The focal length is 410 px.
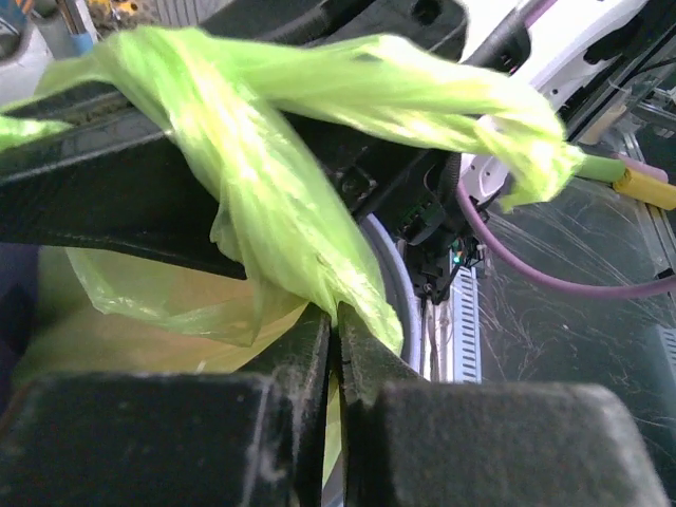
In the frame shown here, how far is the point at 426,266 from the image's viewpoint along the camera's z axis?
60.7 centimetres

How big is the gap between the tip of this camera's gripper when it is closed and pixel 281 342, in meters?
0.05

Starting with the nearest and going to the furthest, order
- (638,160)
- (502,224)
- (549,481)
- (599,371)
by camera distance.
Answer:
(549,481) < (599,371) < (502,224) < (638,160)

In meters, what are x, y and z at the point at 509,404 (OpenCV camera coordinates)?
(0.014, 0.012, 0.034)

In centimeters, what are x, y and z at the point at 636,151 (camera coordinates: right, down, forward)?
(72.9, -26.6, 99.2)

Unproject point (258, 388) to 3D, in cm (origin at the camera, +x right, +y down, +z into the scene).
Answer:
(-0.7, 1.2, 3.8)

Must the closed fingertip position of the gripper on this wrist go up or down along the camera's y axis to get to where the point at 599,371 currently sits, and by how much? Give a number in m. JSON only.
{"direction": "down", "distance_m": 0.145}

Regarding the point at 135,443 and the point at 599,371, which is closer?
the point at 135,443

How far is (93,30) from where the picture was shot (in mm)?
525

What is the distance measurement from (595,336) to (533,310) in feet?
0.35

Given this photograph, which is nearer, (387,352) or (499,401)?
(499,401)

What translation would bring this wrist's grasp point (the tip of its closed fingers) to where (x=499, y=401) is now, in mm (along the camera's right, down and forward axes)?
(15, -4, -116)

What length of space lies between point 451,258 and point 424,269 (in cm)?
5.1

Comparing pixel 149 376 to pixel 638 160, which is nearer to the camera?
pixel 149 376

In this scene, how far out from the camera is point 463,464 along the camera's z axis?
1.21 inches

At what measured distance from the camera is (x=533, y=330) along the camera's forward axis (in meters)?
0.59

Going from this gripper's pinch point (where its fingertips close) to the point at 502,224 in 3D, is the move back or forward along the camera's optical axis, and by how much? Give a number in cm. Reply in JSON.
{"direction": "forward", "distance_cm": 56.7}

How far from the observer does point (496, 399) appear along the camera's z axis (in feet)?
0.11

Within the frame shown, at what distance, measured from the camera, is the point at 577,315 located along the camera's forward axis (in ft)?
2.05

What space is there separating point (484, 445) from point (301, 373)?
0.05 metres

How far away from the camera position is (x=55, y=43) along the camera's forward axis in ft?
1.56

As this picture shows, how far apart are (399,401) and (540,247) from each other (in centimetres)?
76.6

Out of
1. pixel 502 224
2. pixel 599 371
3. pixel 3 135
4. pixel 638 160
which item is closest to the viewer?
pixel 3 135

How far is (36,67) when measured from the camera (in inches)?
18.47

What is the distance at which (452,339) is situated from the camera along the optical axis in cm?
55.1

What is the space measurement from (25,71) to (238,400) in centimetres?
59.5
